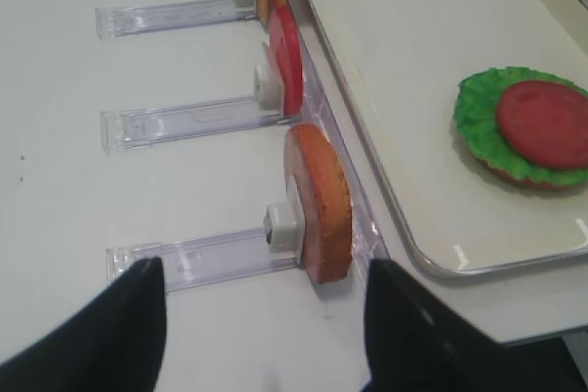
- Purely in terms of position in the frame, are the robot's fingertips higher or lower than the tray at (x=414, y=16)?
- lower
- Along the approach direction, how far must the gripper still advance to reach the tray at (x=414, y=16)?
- 40.1 cm
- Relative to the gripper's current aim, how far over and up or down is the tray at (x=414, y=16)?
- 15.1 cm to the right and 2.3 cm up
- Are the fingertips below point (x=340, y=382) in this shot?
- no
